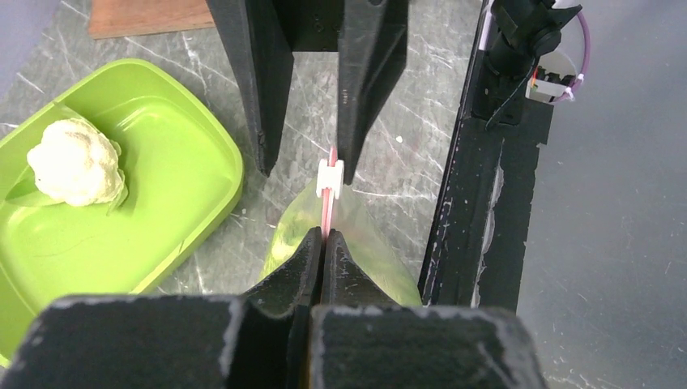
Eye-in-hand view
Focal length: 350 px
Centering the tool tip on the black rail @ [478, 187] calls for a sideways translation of 0.192 meters to the right.
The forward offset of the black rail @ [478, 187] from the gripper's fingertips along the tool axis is 0.237 meters.
